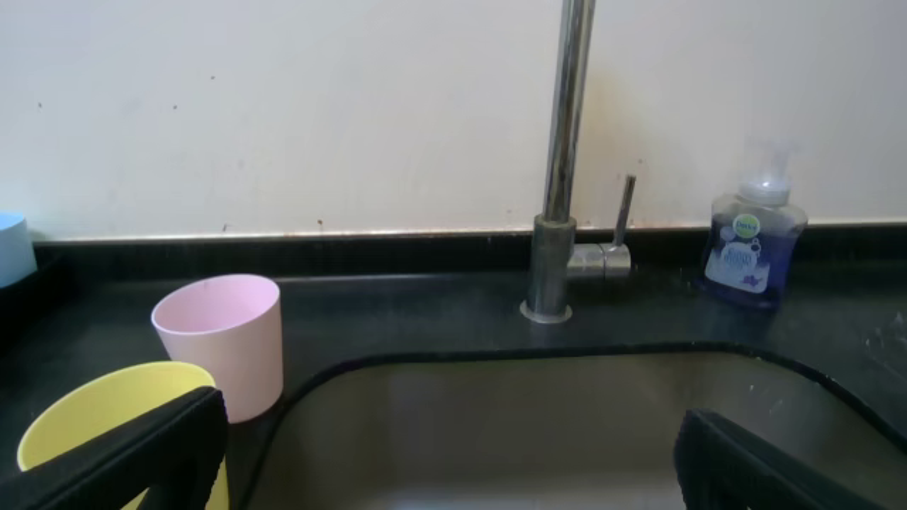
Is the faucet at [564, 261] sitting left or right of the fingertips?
right
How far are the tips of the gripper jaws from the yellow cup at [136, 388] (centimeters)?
22.8
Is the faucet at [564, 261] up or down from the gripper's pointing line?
down
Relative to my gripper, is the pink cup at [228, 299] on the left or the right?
left
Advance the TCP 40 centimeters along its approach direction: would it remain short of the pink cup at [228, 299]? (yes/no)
no
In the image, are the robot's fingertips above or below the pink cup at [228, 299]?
below
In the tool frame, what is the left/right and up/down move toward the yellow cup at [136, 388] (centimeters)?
left by 17.1, down by 10.2
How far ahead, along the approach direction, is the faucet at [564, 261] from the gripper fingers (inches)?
11.8
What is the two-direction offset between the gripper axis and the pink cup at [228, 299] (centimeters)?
left by 16.8, down by 11.1
